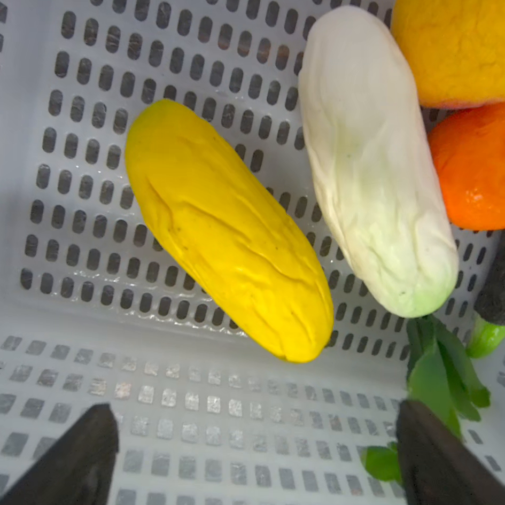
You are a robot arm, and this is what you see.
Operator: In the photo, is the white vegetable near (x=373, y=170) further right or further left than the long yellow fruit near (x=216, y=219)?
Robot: right
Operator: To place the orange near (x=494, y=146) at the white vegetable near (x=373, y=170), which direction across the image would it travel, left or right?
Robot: left
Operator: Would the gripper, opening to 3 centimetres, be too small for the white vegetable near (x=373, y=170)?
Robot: yes
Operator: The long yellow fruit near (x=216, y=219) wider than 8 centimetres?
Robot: no
